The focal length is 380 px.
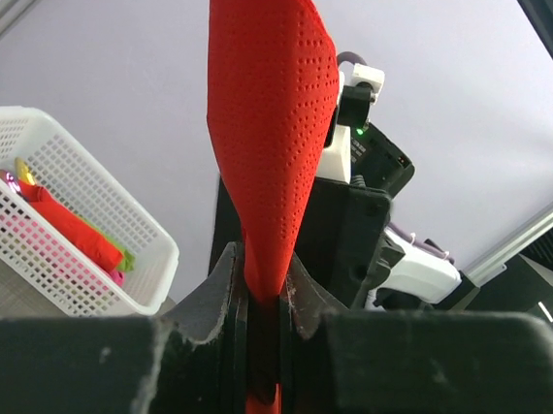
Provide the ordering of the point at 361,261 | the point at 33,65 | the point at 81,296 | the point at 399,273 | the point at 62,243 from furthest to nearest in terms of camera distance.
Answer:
the point at 33,65 > the point at 81,296 > the point at 62,243 > the point at 399,273 > the point at 361,261

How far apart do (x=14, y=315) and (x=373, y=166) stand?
1.478ft

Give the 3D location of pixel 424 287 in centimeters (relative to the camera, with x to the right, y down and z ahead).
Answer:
(18.1, 9.9, 46.8)

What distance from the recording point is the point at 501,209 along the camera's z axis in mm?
853

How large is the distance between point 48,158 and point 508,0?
90.6 cm

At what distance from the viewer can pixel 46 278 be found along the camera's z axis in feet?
1.609

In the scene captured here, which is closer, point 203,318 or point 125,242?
point 203,318

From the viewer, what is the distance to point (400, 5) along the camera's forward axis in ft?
2.382

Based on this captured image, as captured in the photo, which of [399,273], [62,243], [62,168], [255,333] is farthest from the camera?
[62,168]

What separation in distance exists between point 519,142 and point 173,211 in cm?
75.4

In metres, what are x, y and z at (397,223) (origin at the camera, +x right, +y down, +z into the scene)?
(0.266, 0.037, 0.844)

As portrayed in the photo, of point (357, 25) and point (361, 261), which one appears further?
point (357, 25)

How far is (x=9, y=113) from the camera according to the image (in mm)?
551

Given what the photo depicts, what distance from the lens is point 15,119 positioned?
1.883ft

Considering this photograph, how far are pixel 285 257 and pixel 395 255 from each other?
0.274 metres

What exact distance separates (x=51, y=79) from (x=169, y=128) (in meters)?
0.241

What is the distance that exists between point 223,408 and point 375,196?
0.501 ft

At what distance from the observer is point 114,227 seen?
2.285 ft

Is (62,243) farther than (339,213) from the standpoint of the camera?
Yes

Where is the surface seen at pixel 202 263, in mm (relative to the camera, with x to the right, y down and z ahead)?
(-165, 125, 844)

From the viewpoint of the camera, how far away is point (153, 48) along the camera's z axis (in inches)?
28.65

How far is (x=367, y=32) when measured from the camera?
0.736 meters

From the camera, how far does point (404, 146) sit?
2.617ft
